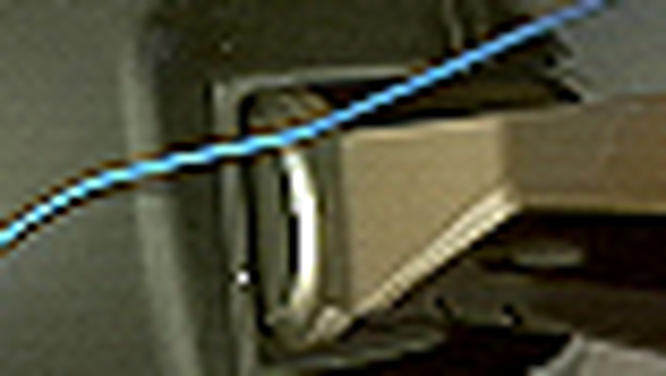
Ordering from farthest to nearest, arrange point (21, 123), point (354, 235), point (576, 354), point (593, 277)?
point (576, 354)
point (21, 123)
point (354, 235)
point (593, 277)

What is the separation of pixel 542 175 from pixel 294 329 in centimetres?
14.9

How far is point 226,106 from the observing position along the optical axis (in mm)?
367

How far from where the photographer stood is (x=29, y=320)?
1.144ft

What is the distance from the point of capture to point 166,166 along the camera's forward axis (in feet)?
1.144

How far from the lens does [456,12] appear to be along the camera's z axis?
1.702 feet

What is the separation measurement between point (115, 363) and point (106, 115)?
0.406 ft

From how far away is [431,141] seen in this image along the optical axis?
28.5cm

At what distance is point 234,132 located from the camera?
0.367m

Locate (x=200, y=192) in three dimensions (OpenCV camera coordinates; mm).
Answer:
(-66, 2, 379)

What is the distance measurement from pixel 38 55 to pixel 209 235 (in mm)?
125

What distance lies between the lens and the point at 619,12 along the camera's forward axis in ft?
1.823

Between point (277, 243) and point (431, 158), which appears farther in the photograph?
point (277, 243)

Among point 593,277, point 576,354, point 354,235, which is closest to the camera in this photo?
point 593,277

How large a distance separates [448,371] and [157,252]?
0.594 ft

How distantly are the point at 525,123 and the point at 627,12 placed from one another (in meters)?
0.343

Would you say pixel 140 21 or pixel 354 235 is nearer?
pixel 354 235

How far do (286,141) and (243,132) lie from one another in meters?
0.039

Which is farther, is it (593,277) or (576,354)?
(576,354)

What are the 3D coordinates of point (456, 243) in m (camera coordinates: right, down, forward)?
(0.042, 0.020, 0.285)

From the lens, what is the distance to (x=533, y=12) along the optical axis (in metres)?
0.526

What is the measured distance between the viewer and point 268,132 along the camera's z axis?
356 millimetres

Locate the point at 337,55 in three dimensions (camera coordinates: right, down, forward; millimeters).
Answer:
(1, -80, 481)
